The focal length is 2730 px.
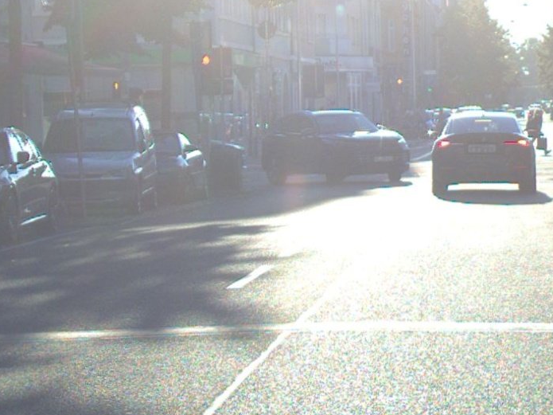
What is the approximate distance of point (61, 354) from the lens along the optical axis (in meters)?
17.0

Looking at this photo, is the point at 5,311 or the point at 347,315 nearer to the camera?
the point at 347,315

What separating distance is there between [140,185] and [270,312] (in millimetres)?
22616

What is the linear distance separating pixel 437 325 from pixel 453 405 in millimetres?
4751

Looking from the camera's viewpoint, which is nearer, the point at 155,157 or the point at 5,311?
the point at 5,311

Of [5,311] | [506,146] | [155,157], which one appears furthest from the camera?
[506,146]

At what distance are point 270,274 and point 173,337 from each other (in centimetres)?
598

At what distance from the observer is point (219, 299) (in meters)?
21.2

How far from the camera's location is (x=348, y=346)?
54.9 ft

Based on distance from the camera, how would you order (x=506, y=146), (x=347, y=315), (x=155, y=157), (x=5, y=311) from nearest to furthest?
(x=347, y=315) < (x=5, y=311) < (x=155, y=157) < (x=506, y=146)

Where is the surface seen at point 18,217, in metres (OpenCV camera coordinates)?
(-3.07, 0.11, 32.58)

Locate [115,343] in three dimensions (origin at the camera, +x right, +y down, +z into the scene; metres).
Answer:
(-1.02, 0.86, 17.50)

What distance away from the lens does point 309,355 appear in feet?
52.7

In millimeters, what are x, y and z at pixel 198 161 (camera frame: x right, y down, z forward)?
(-1375, -807, 48285)

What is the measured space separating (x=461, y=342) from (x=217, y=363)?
193 cm

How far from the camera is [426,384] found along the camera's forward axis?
47.7 ft

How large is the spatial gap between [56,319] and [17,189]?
1310 cm

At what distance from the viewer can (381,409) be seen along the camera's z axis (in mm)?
13415

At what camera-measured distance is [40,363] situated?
16.4 meters

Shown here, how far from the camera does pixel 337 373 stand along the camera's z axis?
15205mm

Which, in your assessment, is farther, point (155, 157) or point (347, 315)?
point (155, 157)

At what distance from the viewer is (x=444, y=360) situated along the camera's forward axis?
15.8 metres

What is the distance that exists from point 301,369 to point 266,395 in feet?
4.62
